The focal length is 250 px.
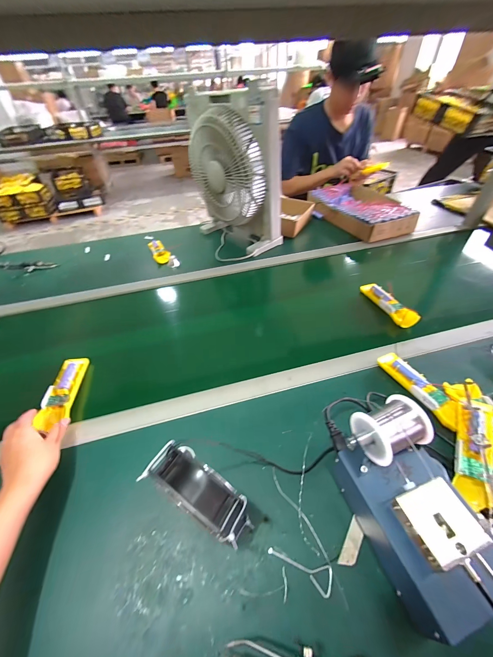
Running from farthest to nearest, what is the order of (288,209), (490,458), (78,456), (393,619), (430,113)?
(430,113) → (288,209) → (78,456) → (490,458) → (393,619)

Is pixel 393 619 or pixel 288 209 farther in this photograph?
pixel 288 209

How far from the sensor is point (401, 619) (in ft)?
0.925

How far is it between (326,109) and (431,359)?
116.1 cm

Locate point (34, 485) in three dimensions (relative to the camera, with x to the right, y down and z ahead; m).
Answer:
(-0.291, 0.215, 0.347)

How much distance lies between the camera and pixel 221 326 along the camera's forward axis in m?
1.243

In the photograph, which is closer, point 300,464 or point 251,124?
point 300,464

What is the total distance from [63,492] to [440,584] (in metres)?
0.493

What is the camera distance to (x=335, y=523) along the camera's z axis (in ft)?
1.142

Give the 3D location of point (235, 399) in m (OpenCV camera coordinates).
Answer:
(-0.021, 0.136, 0.488)

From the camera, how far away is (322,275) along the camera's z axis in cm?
141.3

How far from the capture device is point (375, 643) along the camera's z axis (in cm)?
27.1

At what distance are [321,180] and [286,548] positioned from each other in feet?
4.581

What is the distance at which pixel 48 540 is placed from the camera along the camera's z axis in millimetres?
348

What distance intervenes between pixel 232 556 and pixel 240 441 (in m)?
0.150

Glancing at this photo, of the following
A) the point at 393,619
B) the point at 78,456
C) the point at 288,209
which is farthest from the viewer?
the point at 288,209

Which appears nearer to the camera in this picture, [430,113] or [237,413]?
[237,413]

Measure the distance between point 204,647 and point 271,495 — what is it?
0.538 feet

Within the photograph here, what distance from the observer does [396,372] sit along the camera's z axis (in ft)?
1.602

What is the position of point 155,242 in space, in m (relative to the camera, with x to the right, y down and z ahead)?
(-0.330, -0.312, 0.918)

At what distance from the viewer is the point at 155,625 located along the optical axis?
29.1 centimetres

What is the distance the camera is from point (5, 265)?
84.1 centimetres

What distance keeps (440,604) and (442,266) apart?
3.898 ft
